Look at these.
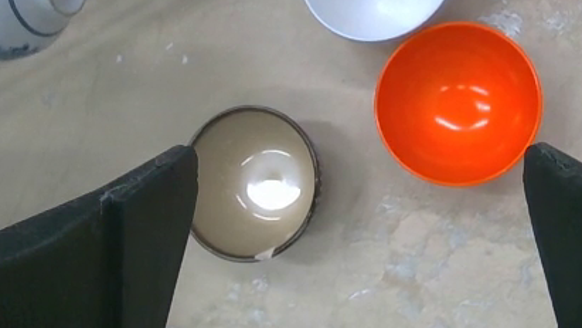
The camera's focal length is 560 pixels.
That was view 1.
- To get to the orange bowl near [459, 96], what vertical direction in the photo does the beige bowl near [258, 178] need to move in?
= up
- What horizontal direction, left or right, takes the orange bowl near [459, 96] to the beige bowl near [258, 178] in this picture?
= left
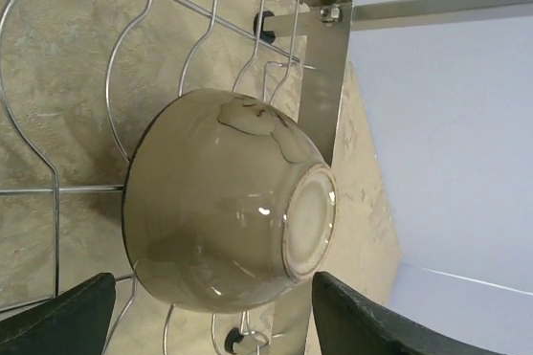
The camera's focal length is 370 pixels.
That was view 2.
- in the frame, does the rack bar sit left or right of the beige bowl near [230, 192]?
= right
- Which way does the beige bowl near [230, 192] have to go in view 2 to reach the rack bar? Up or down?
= up
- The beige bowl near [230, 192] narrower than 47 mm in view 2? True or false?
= False
